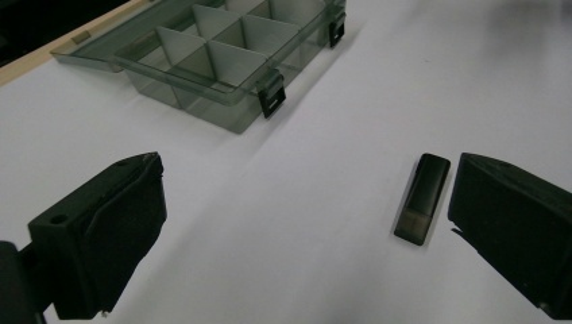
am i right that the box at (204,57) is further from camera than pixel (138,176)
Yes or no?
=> yes
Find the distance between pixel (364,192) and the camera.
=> 19 centimeters, roughly.
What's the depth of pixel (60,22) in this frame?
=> 95 centimeters from the camera.
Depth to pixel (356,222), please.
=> 17 centimeters, roughly.
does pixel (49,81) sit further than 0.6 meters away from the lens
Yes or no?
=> no
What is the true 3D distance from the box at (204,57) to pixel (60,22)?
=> Estimated: 104 centimeters.
